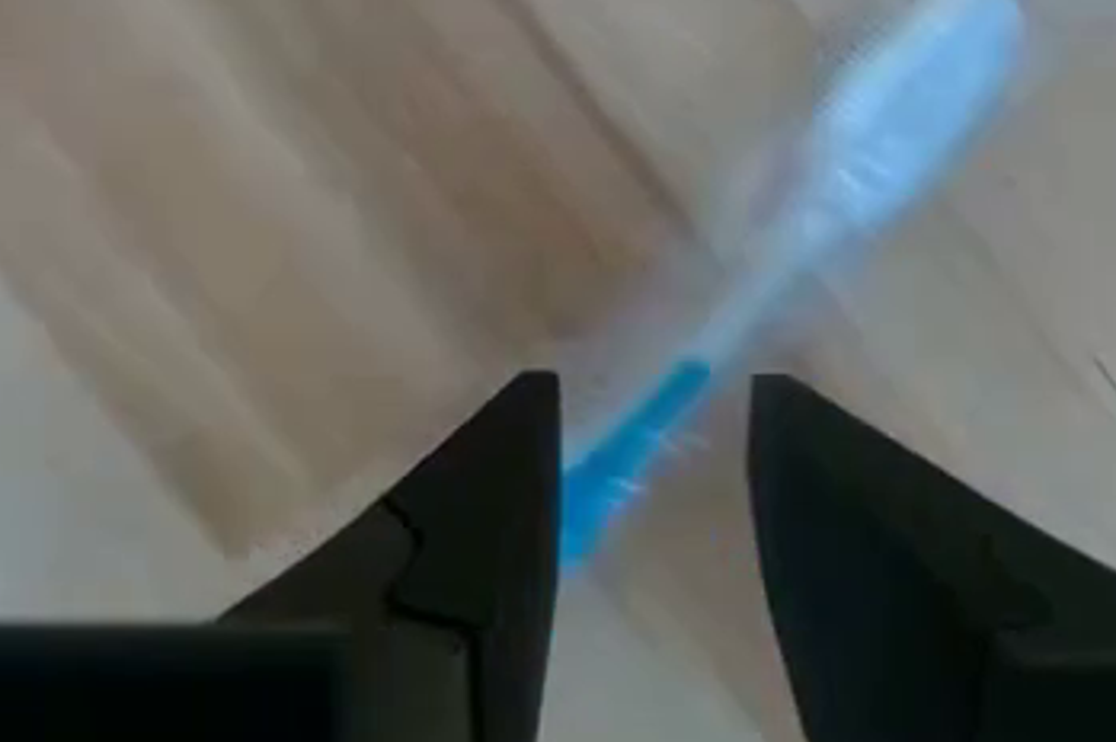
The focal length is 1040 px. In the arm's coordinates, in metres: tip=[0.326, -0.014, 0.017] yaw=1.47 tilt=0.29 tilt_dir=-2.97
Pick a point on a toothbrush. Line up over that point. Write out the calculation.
Toothbrush: at (922, 87)
Spot straight below the gripper: (655, 363)
Error right in the image ≈ 0.034 m
Error up in the image ≈ 0.036 m
Image right, in the arm's axes = (cos(yaw), sin(yaw)) = (cos(1.47), sin(1.47)) = (0.101, 0.995)
Image up, in the arm's axes = (-sin(yaw), cos(yaw)) = (-0.995, 0.101)
Move = error right · image right + error up · image up = 0.034 · (0.101, 0.995) + 0.036 · (-0.995, 0.101) = (-0.032, 0.037) m
New position = tip + move = (0.326, -0.014) + (-0.032, 0.037) = (0.294, 0.023) m
Length of the move = √((-0.032)² + 0.037²) = 0.049 m
Lined up before moving (within 0.02 m)? 0.049 ≥ 0.02, so no
